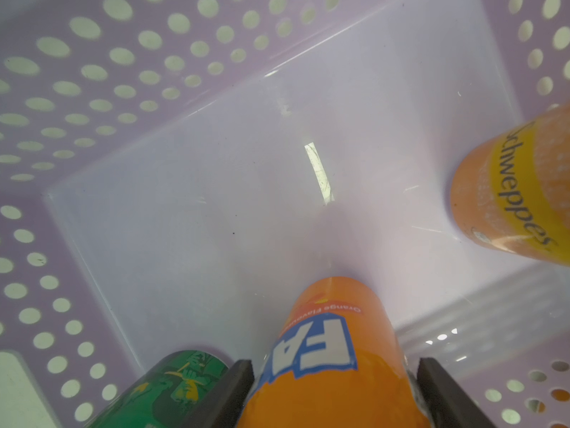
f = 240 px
real distance the surface at x=407, y=80 to the surface at x=299, y=348 - 16.0cm
nearer the camera, the surface at x=375, y=85 or the surface at x=299, y=348 - The surface at x=299, y=348
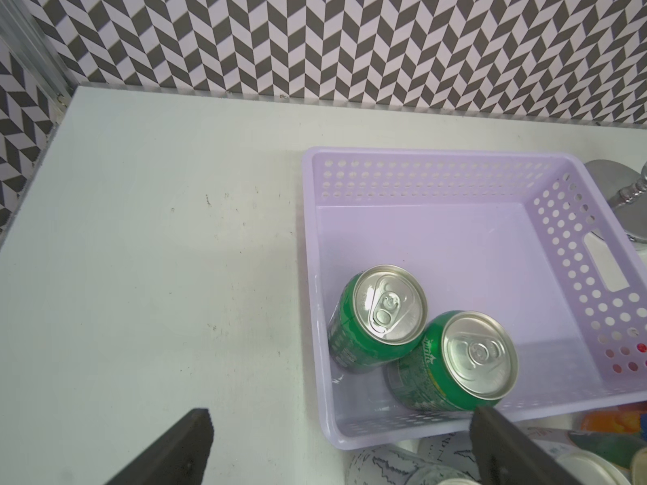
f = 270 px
real distance the basket seen at x=432, y=176 to the table seen at x=168, y=252 - 32.3cm
nearer the camera, the surface at x=122, y=139 or the table seen at x=168, y=252 - The table seen at x=168, y=252
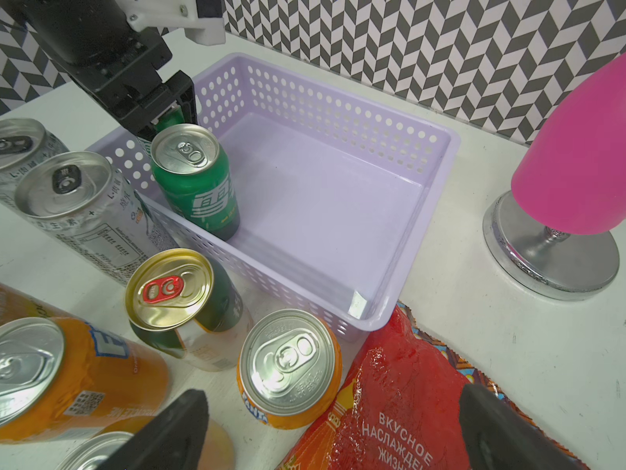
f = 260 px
real distance the surface at x=473, y=322 to the red snack bag seen at x=401, y=386 - 12.8cm
nearer the camera, the surface at x=286, y=345 or the surface at x=341, y=394 - The surface at x=286, y=345
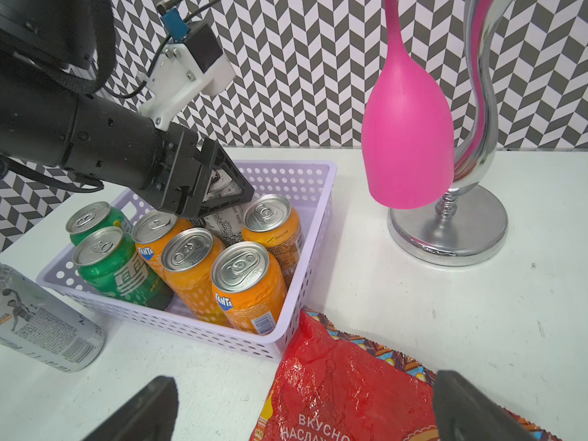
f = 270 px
real distance the surface at x=366, y=229 to the pale-lilac perforated plastic basket seen at x=175, y=323 - 27.3cm
nearer the camera, the surface at x=194, y=433 or the surface at x=37, y=90 - The surface at x=37, y=90
